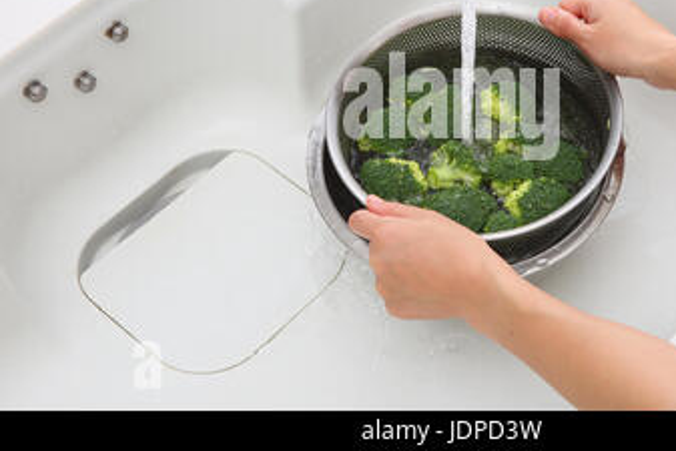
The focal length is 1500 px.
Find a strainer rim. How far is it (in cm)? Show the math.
Location: (452, 13)
Opposite edges: (342, 73), (618, 147)
Span in the image = sqrt((618 - 342)^2 + (147 - 73)^2) = 286 px
Physical span ≈ 21.7 cm
Distance = focal length * physical span / span in the image = 1500 * 21.7 / 286 = 113.8 cm
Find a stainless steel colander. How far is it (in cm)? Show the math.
Location: (496, 53)
Opposite edges: (364, 47), (618, 149)
Span in the image = sqrt((618 - 364)^2 + (149 - 47)^2) = 274 px
Physical span ≈ 21.1 cm
Distance = focal length * physical span / span in the image = 1500 * 21.1 / 274 = 115.5 cm
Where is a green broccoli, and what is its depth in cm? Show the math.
Location: (462, 205)
Opposite edges: (424, 201), (494, 209)
Span in the image = sqrt((494 - 424)^2 + (209 - 201)^2) = 70 px
Physical span ≈ 5.1 cm
Distance = focal length * physical span / span in the image = 1500 * 5.1 / 70 = 109.3 cm
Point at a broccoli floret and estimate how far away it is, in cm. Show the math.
Location: (394, 179)
Opposite edges: (362, 173), (426, 185)
Span in the image = sqrt((426 - 362)^2 + (185 - 173)^2) = 65 px
Physical span ≈ 4.8 cm
Distance = focal length * physical span / span in the image = 1500 * 4.8 / 65 = 110.8 cm
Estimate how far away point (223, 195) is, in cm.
122.1
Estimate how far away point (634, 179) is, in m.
1.21
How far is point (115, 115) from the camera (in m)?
1.21
